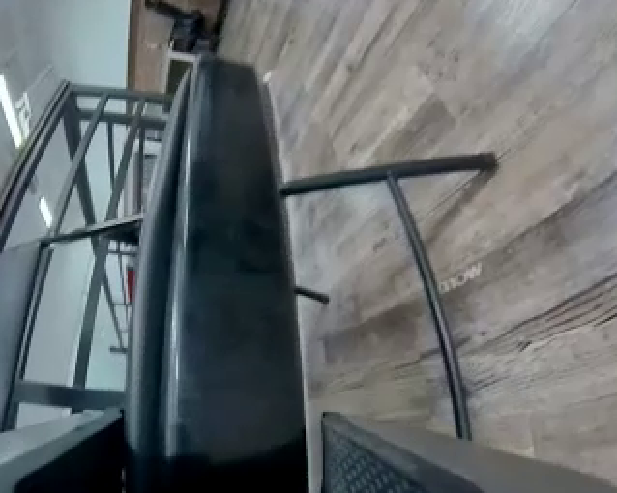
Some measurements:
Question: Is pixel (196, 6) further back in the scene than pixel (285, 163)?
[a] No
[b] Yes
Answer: [b]

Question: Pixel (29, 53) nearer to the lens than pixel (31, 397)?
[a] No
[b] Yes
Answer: [a]

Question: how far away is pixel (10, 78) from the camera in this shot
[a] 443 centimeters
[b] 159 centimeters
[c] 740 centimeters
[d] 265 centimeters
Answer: [d]

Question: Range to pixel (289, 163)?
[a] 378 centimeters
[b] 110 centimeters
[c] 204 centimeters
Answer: [b]

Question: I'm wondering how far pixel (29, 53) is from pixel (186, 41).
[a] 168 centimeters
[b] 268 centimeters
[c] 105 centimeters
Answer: [b]

